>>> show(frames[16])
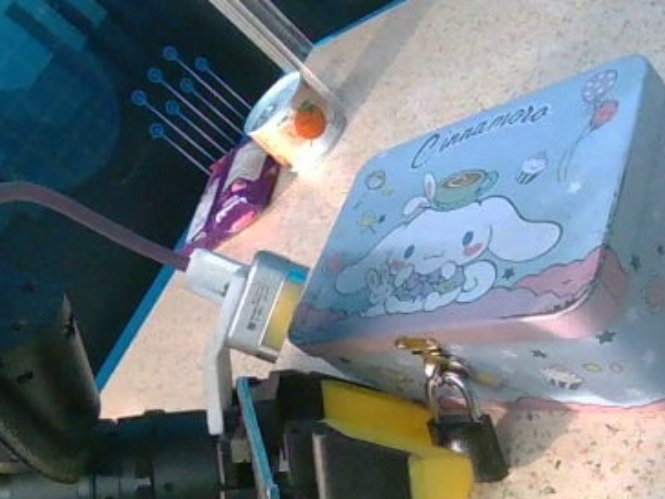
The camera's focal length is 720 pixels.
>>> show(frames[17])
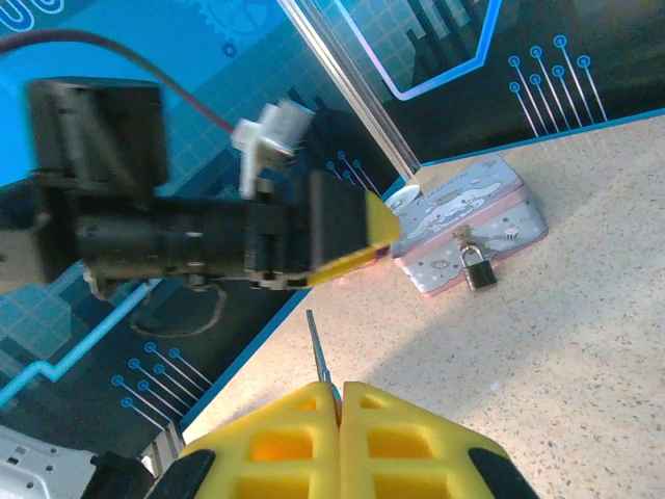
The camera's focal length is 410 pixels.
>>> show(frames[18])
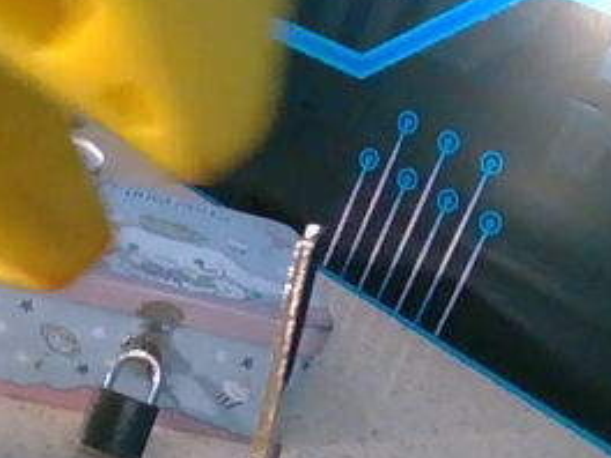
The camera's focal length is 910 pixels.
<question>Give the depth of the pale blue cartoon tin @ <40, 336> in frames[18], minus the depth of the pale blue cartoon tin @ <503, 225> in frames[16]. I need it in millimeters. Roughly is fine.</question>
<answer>117</answer>
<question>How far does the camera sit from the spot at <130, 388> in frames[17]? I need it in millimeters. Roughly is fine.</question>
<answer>705</answer>
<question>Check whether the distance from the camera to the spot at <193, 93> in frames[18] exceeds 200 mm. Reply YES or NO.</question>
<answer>NO</answer>
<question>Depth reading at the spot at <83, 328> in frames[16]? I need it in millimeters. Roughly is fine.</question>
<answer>802</answer>
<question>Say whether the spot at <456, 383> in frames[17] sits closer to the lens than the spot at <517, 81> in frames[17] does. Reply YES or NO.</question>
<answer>YES</answer>
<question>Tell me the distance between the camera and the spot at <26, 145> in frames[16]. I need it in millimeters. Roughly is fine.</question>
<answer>778</answer>
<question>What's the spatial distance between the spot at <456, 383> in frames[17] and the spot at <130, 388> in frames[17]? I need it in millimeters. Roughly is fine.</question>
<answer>577</answer>
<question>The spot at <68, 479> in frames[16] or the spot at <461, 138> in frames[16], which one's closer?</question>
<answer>spot at <68, 479> in frames[16]</answer>
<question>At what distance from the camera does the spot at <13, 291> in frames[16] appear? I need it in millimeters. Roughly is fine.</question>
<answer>266</answer>
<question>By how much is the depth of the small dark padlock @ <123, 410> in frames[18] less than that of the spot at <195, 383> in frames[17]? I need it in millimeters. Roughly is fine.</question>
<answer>350</answer>
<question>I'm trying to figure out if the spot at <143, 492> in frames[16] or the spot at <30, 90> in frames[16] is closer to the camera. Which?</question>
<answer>spot at <143, 492> in frames[16]</answer>
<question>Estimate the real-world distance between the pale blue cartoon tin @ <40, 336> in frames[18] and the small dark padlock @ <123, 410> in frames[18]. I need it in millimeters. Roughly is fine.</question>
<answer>53</answer>
